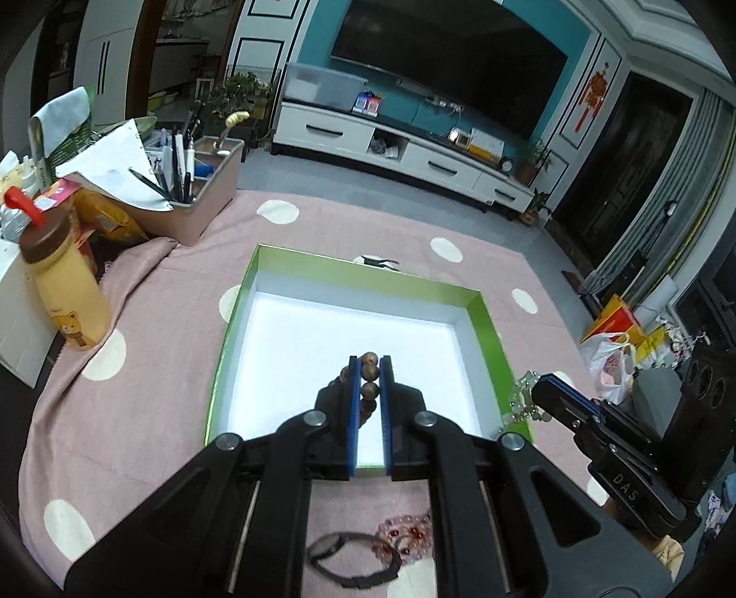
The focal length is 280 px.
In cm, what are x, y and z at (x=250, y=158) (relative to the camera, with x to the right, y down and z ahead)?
(-72.3, -82.1, 149.8)

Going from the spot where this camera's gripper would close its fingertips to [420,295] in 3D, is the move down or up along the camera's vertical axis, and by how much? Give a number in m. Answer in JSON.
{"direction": "up", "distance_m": 0.031}

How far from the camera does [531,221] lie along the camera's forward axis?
2313mm

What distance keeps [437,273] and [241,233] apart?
1.058 ft

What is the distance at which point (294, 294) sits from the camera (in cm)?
32.3

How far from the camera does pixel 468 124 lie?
1.806 meters

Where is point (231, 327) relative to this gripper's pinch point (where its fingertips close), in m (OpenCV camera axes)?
(-0.108, -0.007, 0.074)

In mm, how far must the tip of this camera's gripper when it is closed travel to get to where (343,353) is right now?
178

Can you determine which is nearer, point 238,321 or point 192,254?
point 238,321

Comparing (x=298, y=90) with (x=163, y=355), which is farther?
(x=298, y=90)

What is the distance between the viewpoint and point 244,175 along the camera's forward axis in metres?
1.354

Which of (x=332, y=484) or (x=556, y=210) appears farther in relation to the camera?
(x=556, y=210)

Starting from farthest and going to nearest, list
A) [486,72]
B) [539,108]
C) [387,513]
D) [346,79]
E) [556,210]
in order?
[556,210] > [539,108] > [486,72] > [346,79] > [387,513]

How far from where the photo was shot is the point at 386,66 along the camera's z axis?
1.437m

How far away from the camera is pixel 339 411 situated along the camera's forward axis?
0.272ft

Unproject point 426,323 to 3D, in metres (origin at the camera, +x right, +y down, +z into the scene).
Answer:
(0.079, 0.042, 0.374)

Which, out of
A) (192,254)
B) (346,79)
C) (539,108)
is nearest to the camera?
(192,254)

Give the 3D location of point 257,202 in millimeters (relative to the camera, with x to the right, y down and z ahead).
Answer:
(-189, -154, 443)

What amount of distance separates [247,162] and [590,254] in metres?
3.052

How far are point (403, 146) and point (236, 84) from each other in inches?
46.21

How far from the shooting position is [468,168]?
1.782 meters

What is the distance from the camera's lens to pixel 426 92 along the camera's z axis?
1621mm

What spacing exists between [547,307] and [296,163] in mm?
1607

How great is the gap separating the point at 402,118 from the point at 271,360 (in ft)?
6.721

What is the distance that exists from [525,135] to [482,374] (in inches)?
92.77

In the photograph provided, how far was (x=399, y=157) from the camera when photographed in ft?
5.685

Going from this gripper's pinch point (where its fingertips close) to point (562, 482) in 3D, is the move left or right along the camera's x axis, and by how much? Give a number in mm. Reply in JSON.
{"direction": "right", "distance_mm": 48}
